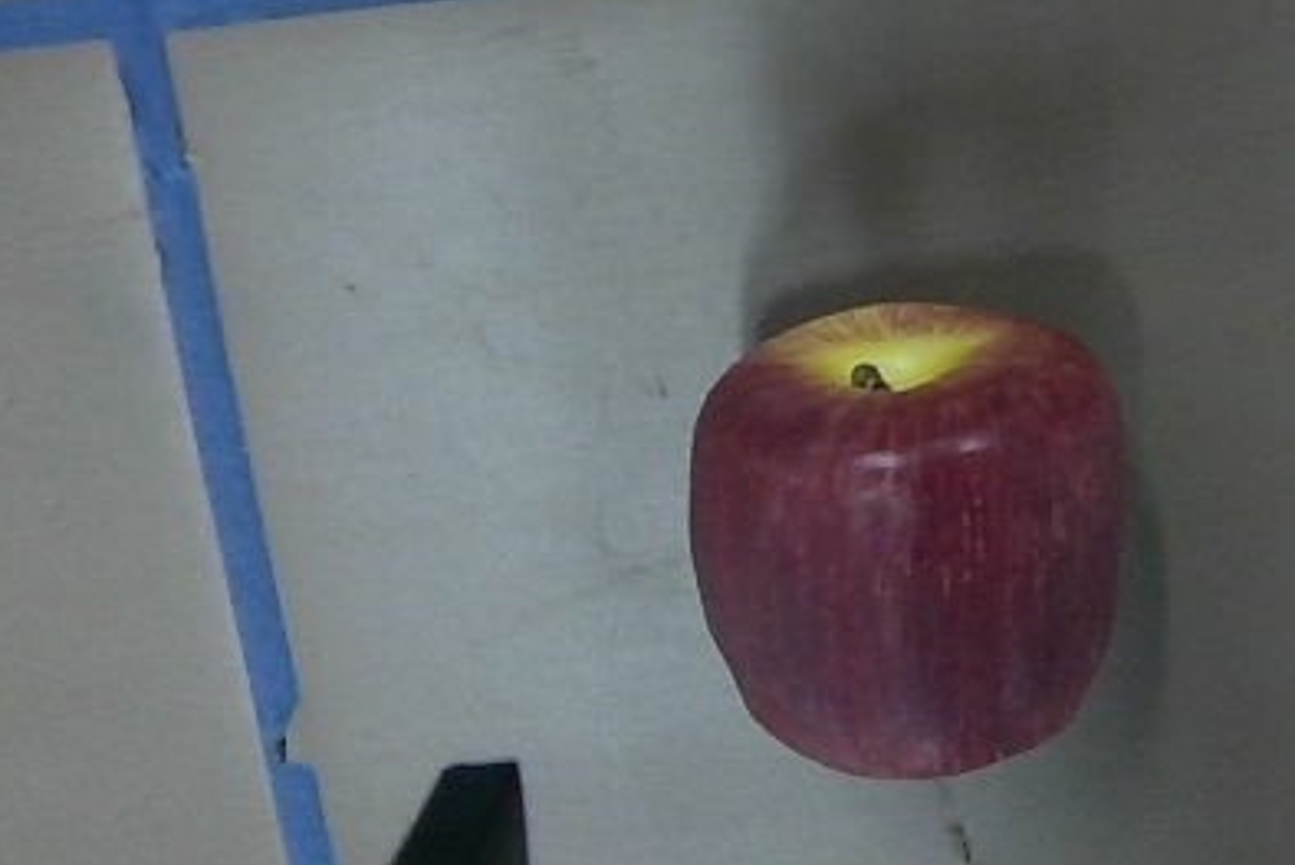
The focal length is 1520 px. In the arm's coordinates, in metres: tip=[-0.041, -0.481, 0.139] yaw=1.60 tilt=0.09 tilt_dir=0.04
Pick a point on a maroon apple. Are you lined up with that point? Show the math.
Maroon apple: at (908, 501)
Spot straight below the gripper: (947, 524)
Gap right in the image ≈ -0.006 m
Gap up in the image ≈ 0.003 m
Image right, in the arm's axes = (cos(yaw), sin(yaw)) = (cos(1.60), sin(1.60)) = (-0.029, 1.000)
Image up, in the arm's axes = (-sin(yaw), cos(yaw)) = (-1.000, -0.029)
Move = gap right × image right + gap up × image up = -0.006 × (-0.029, 1.000) + 0.003 × (-1.000, -0.029) = (-0.003, -0.006) m
Goal = tip + move = (-0.041, -0.481) + (-0.003, -0.006) = (-0.044, -0.487) m
Length of the move = √((-0.003)² + (-0.006)²) = 0.007 m
Lined up (within 0.02 m)? 0.007 < 0.02, so yes
